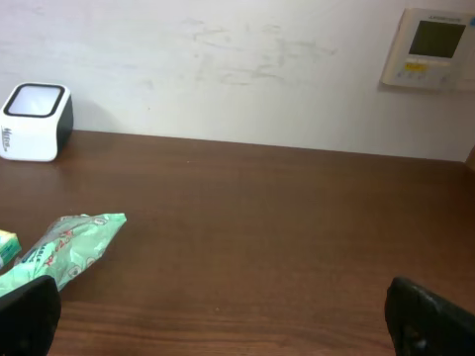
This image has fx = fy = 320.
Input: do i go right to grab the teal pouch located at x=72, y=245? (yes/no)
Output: No
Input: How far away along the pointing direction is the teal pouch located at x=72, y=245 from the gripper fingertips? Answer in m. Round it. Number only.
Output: 0.16
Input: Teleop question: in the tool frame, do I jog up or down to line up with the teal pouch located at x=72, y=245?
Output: down
